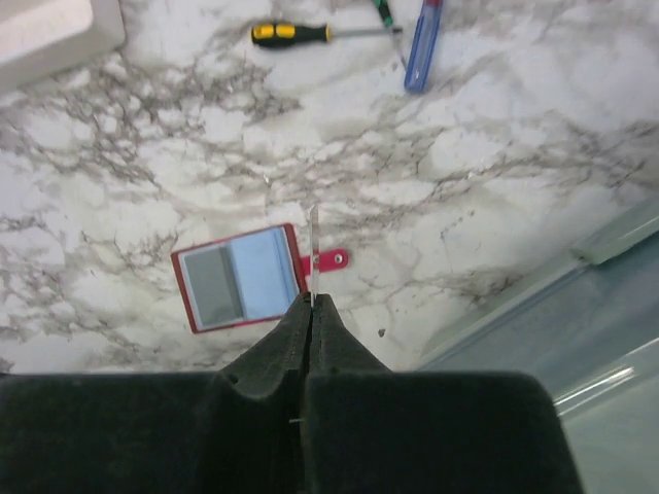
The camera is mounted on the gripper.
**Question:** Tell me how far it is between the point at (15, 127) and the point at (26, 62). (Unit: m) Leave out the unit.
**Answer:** 0.111

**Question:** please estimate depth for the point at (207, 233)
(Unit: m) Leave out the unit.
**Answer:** 0.481

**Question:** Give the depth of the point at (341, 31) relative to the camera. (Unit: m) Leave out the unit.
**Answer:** 0.417

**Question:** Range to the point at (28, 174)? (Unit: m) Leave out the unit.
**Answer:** 0.546

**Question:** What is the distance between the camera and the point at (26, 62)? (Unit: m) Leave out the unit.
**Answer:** 0.475

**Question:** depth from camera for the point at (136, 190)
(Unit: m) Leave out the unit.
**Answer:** 0.502

